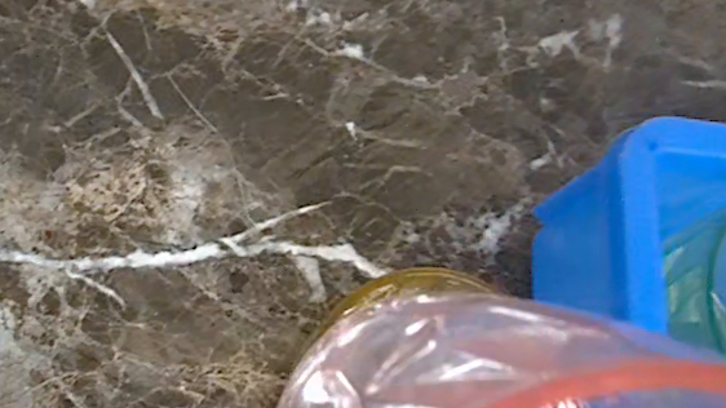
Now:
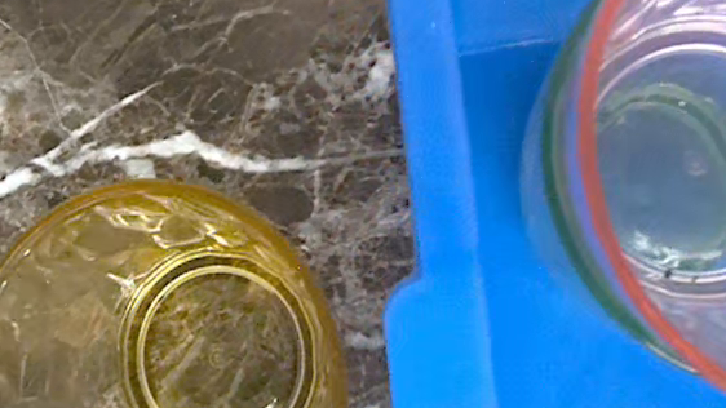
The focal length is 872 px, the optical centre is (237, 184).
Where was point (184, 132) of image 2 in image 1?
[344, 244]
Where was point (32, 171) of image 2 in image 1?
[220, 247]
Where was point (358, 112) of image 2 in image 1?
[474, 259]
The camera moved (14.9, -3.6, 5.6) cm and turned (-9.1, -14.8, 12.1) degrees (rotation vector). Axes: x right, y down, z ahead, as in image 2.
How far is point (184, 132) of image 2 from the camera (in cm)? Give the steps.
In image 1: (344, 244)
Lens distortion: small
Without the rotation = (344, 244) rotated by (9.1, 14.8, -12.1) degrees = (581, 54)
Parallax in x = 581 - 184 = 397 px
Pixels from centre = 581 - 237 = 344 px
Depth = (focal length × move right - pixels from centre × move ahead) / parallax = (872 × 14.9 - 344 × 5.6) / 397 = (12992.8 - 1926.4) / 397 = 11066.4 / 397 = 27.9 cm
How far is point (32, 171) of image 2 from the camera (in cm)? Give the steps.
In image 1: (220, 247)
Lens distortion: small
Without the rotation = (220, 247) rotated by (9.1, 14.8, -12.1) degrees = (447, 86)
Parallax in x = 447 - 32 = 415 px
Pixels from centre = 447 - 237 = 210 px
Depth = (focal length × move right - pixels from centre × move ahead) / parallax = (872 × 14.9 - 210 × 5.6) / 415 = (12992.8 - 1176) / 415 = 11816.8 / 415 = 28.5 cm
